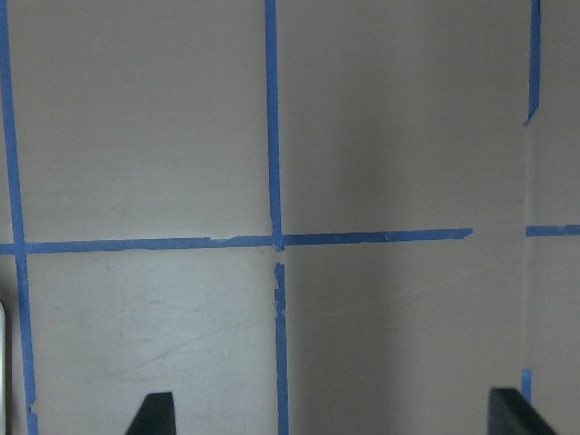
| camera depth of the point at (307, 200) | 483 millimeters |
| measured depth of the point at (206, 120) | 473 millimeters |
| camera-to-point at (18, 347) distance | 487 millimeters |
